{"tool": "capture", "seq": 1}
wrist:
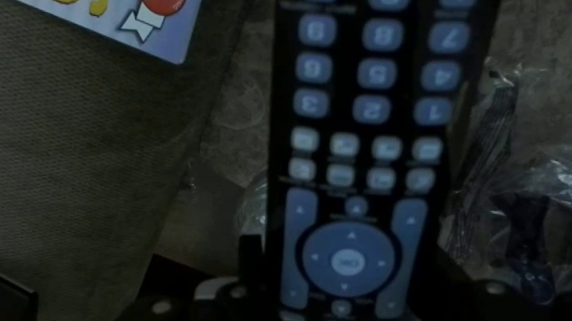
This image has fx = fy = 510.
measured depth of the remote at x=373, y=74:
12 centimetres
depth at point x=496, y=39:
39 centimetres
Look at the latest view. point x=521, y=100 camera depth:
39 centimetres
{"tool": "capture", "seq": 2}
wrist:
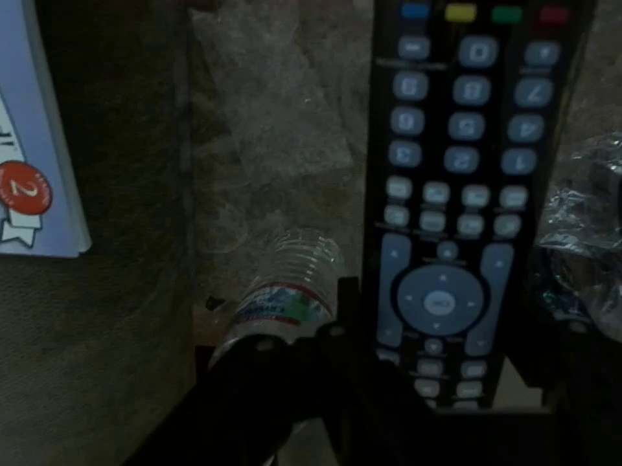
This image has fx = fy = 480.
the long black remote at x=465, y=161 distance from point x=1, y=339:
27 centimetres
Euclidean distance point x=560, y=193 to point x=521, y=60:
24 centimetres
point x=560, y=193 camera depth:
31 centimetres
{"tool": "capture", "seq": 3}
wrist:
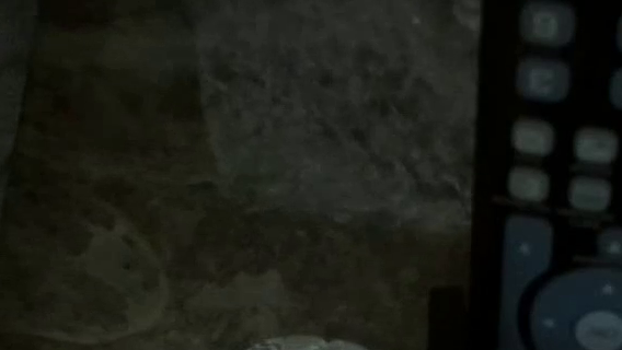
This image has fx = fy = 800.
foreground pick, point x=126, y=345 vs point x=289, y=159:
point x=289, y=159
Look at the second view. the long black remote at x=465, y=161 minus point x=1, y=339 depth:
-16 centimetres
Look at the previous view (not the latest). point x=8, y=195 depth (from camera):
22 centimetres
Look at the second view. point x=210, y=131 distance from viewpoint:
35 centimetres
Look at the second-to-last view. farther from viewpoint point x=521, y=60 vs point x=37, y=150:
point x=37, y=150
